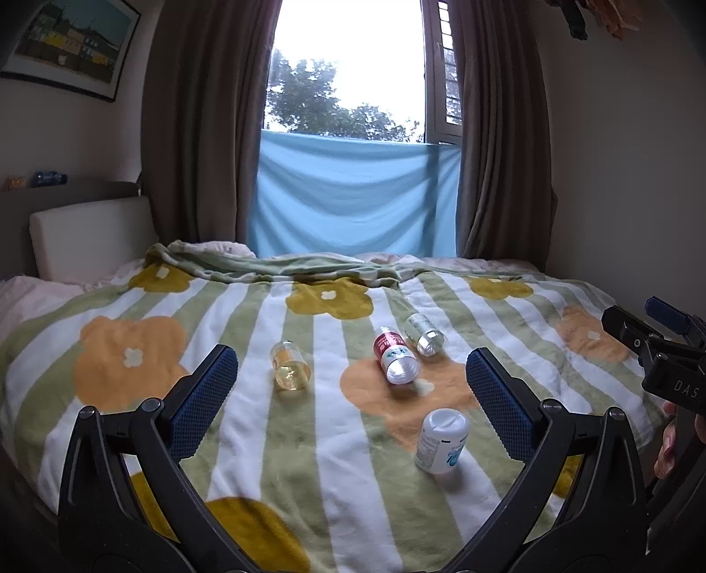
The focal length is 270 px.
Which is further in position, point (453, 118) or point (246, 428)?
point (453, 118)

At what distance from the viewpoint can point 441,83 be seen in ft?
3.982

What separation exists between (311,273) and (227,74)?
0.989 meters

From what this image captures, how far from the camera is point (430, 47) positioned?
1151 mm

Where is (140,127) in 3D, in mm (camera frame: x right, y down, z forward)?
(-979, -684, 836)

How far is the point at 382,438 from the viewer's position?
0.319 meters

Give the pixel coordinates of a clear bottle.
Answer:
(424,335)

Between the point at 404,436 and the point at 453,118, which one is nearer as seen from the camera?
the point at 404,436

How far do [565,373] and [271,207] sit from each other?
122.2 centimetres

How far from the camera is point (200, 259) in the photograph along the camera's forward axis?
758 mm

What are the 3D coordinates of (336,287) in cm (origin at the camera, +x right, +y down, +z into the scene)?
(-4.6, 3.9, 81.5)

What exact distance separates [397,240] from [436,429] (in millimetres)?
1161

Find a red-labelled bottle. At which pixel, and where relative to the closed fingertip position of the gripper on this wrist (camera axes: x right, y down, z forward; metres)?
[395,359], offset (0.073, 0.106, 0.305)

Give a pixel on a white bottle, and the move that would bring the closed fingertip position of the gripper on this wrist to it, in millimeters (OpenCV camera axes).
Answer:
(441, 440), offset (96, 143, 109)

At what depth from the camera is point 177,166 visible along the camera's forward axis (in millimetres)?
933

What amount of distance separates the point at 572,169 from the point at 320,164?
4.196ft

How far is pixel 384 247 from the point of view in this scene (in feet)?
4.402

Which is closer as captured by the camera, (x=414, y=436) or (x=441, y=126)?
(x=414, y=436)

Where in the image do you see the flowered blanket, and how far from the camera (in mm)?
(247, 440), 281 mm

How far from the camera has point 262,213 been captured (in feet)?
3.802

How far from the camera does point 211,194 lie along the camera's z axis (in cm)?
94.7
